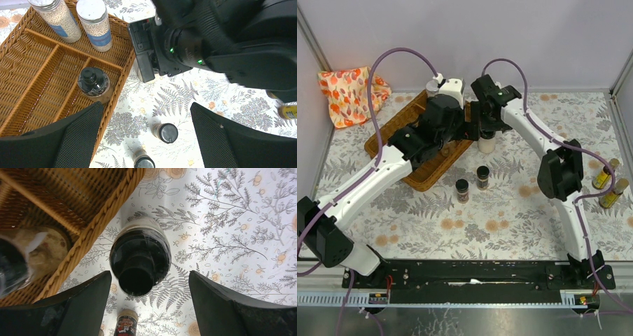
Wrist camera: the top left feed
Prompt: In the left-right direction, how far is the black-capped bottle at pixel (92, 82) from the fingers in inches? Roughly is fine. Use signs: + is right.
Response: -4

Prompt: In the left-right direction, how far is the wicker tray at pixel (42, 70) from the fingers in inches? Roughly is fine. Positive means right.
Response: -10

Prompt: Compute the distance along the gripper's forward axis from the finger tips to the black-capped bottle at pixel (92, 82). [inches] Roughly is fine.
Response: 4

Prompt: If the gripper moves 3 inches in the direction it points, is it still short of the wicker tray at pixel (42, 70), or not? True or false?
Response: True

